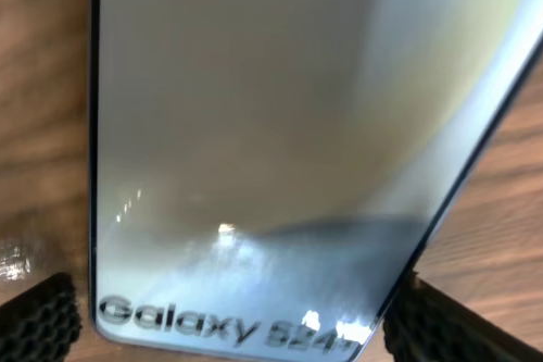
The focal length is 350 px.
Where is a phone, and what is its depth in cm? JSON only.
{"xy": [303, 90], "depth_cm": 6.8}
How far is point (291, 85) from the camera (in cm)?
6.8
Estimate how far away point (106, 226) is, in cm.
8.3
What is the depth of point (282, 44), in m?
0.064
